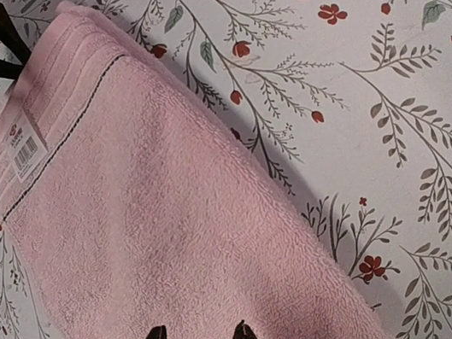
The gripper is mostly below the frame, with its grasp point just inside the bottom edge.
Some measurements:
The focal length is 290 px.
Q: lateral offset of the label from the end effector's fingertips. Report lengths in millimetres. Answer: 115 to the left
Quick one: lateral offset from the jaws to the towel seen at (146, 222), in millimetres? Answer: 25 to the left
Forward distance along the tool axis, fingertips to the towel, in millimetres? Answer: 55
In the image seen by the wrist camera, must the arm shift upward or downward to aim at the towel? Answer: up
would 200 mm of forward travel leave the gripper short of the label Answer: no
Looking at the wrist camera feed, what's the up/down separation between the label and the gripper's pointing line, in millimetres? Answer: 38 up
